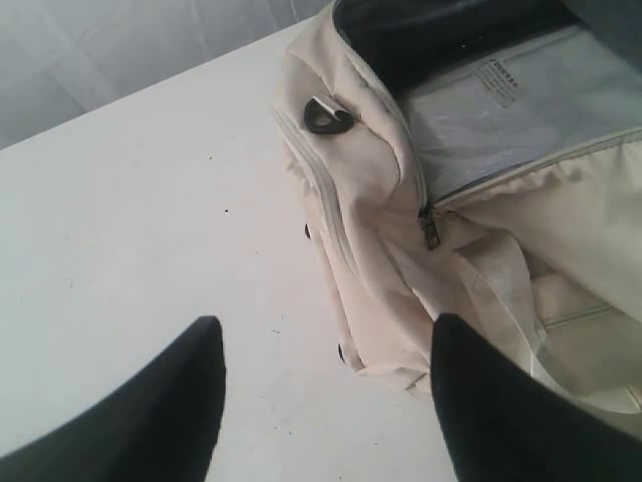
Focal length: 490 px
**If the gripper moves 27 inches in the direction it points, is it still short of the small printed label, or not?**
no

**What planar move lines the claw up with the small printed label, no forward motion? [inches]**
6.3 inches to the right and 1.2 inches up

